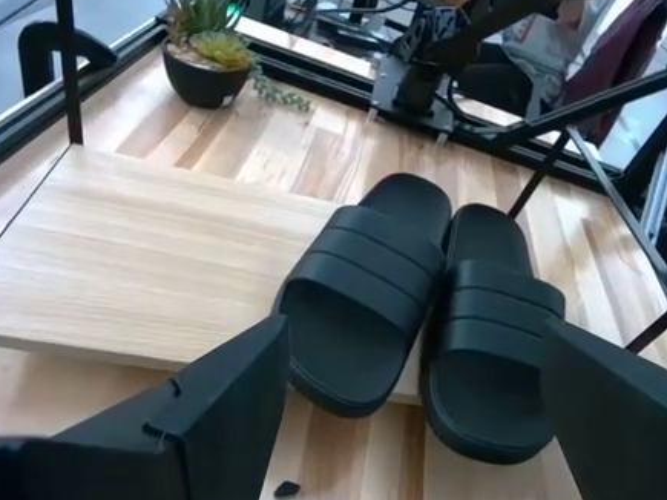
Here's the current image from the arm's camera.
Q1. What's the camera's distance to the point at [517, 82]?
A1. Approximately 26.4 inches.

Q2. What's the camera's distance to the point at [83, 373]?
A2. Approximately 13.7 inches.

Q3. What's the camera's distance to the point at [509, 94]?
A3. Approximately 27.4 inches.

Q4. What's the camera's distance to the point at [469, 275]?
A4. Approximately 13.7 inches.

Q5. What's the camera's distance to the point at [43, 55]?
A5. Approximately 23.0 inches.

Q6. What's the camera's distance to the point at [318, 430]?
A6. Approximately 13.9 inches.

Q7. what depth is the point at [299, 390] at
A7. Approximately 11.9 inches.

